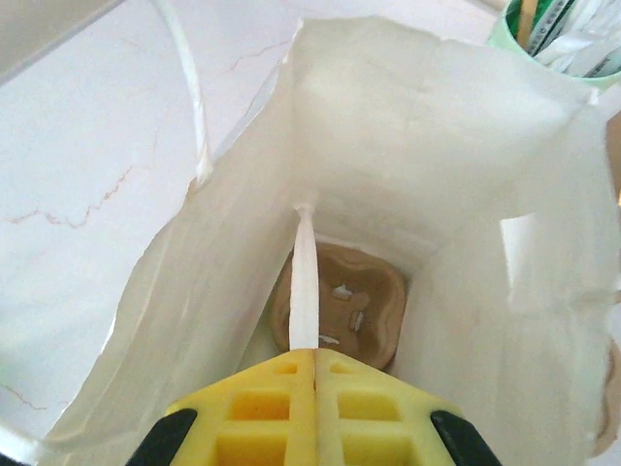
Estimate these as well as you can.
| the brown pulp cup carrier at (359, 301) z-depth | 0.359 m |
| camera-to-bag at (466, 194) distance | 0.196 m |
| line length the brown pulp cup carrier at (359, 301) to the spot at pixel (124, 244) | 0.236 m |
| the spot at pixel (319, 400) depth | 0.067 m |
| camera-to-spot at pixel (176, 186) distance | 0.399 m |
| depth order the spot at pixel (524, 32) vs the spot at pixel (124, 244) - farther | the spot at pixel (124, 244) |
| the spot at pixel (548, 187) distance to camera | 0.142 m |
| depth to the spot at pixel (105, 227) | 0.379 m |
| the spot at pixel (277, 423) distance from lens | 0.061 m |
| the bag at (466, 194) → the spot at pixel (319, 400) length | 0.159 m |
